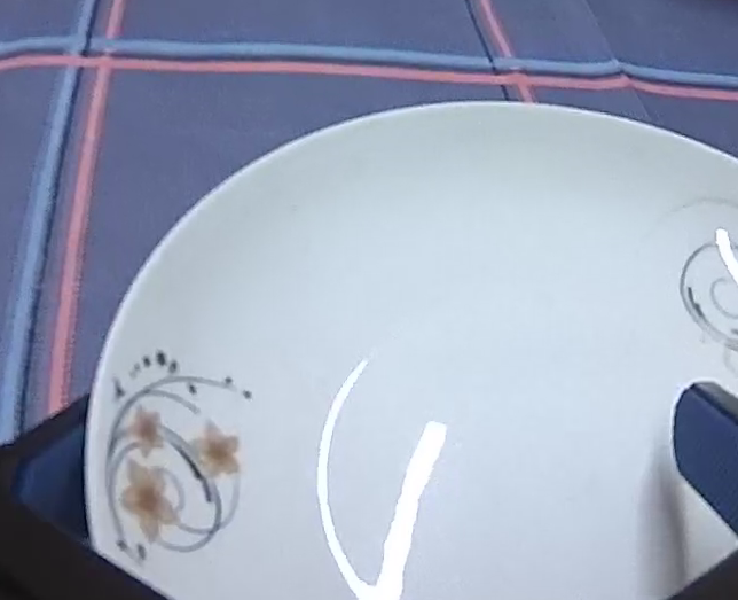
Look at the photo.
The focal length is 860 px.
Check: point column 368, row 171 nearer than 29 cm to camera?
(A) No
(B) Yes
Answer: B
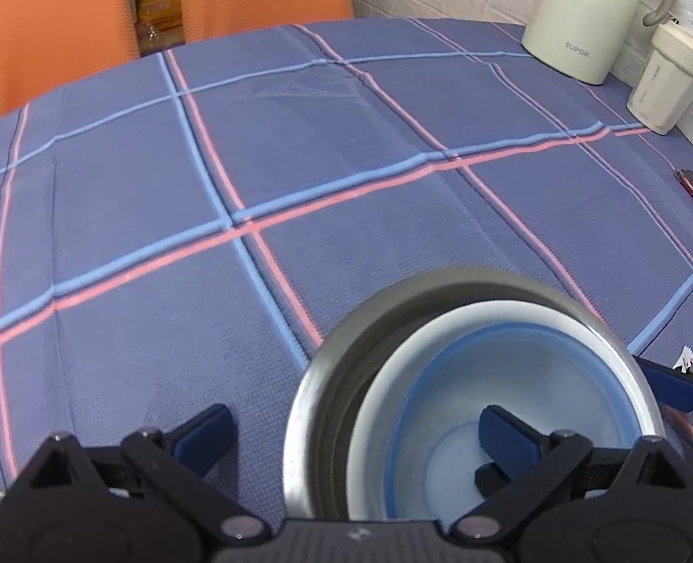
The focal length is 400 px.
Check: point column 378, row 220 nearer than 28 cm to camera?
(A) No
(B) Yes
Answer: B
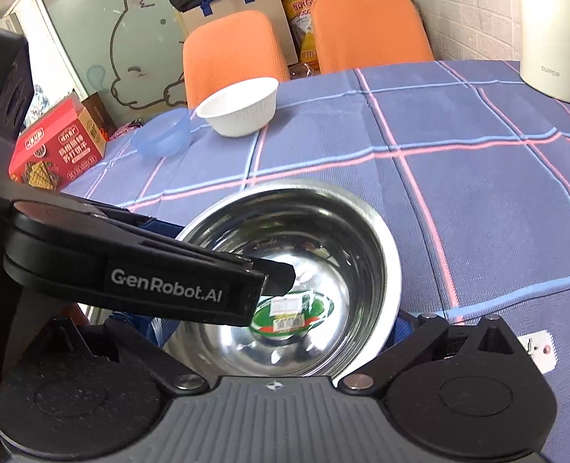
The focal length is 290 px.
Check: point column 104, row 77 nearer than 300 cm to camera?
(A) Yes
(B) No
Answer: A
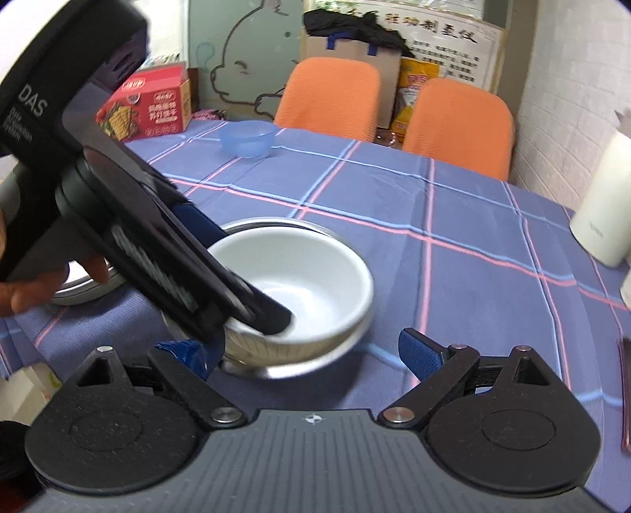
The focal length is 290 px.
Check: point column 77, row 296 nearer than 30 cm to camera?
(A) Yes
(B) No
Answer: A
